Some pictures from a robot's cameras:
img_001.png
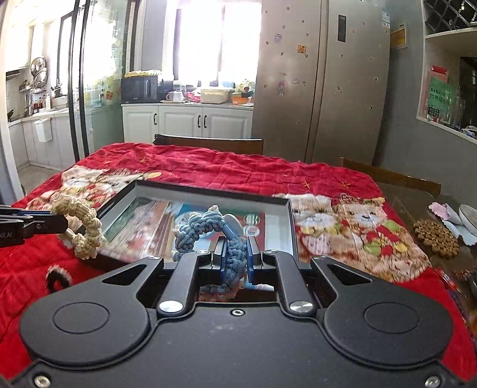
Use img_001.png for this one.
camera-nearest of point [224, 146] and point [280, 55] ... point [224, 146]
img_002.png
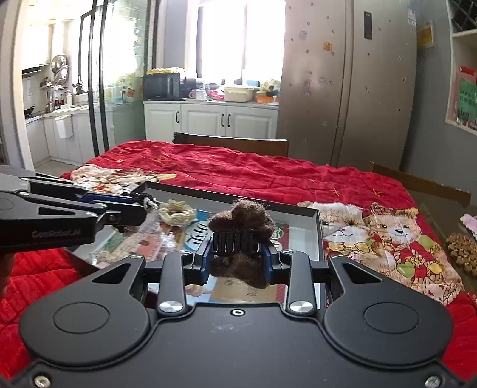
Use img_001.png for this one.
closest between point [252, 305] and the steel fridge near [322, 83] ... point [252, 305]
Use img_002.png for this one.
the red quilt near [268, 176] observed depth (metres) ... 0.524
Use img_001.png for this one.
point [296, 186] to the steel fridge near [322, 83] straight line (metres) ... 1.061
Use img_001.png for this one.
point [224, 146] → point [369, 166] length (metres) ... 0.566
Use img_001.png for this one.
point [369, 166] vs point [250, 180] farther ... point [369, 166]
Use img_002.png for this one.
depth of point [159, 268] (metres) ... 0.081
